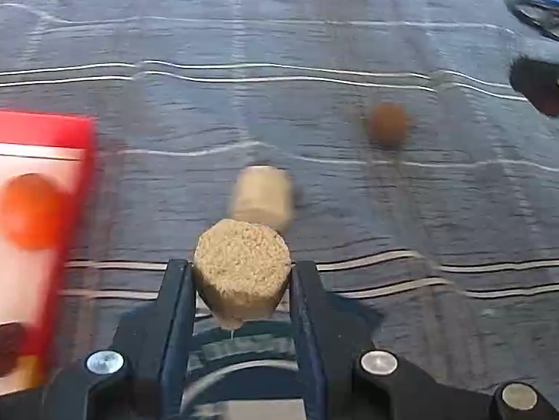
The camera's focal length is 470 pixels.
Input: Which one is closer to the lens, the beige grainy cylinder or the brown round fruit, in this image?
Output: beige grainy cylinder
Input: Tell me the width of the brown round fruit in the real world. [inches] Just the number.
Output: 1.0
Input: Give an estimate of the distance between the brown round fruit at (386, 125) and the beige grainy cylinder at (241, 266). [inches] Just the number.
Output: 6.2
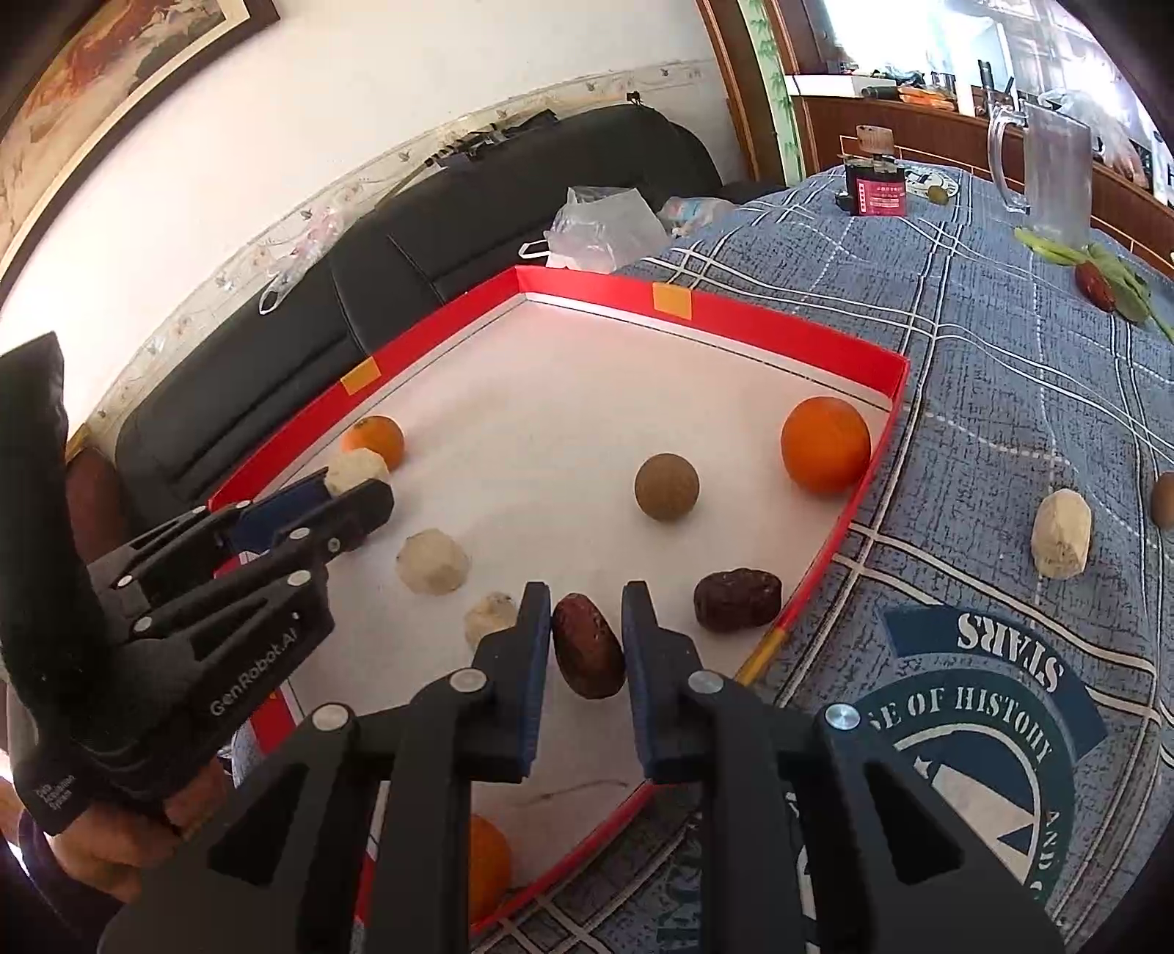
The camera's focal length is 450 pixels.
Input: Which one is closer to the lens, the loose date at (736, 600) or the brown ball, in this image?
Output: loose date
Input: Tell me the width of the brown ball in the real world. [inches] Just the number.
Output: 0.8
Input: Give an estimate of the distance between the dark date at (588, 655) and the loose date at (736, 600). [inches] Just the number.
Output: 1.7
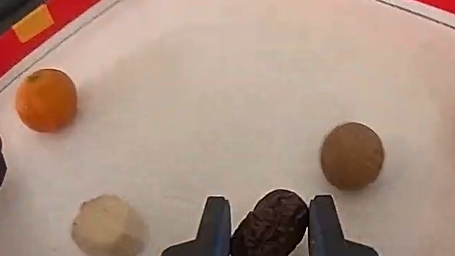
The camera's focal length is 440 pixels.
Input: Which one is closer to the lens, the dark wrinkled date or the pale chunk, in this image?
Output: dark wrinkled date
Input: Give an estimate of the distance between the brown round fruit at (352, 155) and the pale chunk at (109, 228). [inches] Just the number.
Output: 3.3
